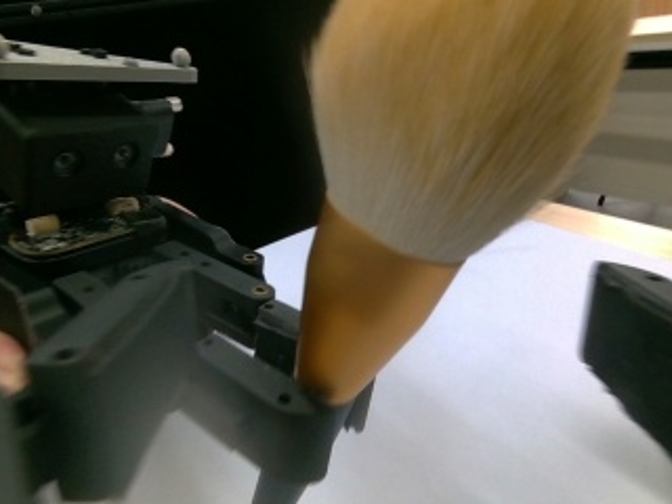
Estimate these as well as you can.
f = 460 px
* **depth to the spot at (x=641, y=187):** 141.2 centimeters
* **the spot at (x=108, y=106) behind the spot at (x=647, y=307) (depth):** 7.8 centimeters
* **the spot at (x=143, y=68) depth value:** 14.5 centimeters
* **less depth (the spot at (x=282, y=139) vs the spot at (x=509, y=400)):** The spot at (x=509, y=400)
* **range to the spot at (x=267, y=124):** 133.6 centimeters
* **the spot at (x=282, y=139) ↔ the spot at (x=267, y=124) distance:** 6.6 centimeters
